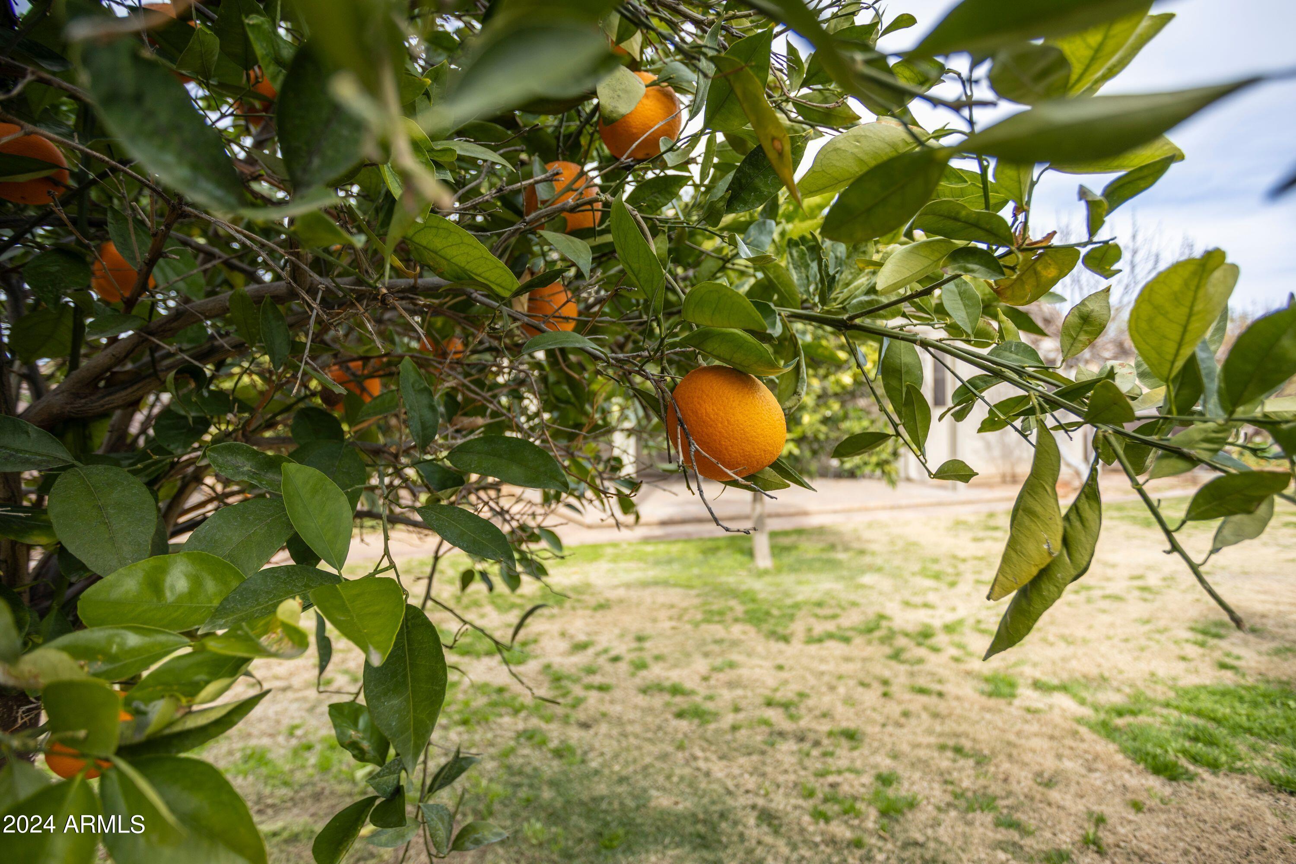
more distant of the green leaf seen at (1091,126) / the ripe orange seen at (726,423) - the ripe orange
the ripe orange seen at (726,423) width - 6.7 cm
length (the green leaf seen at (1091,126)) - 10.8 cm
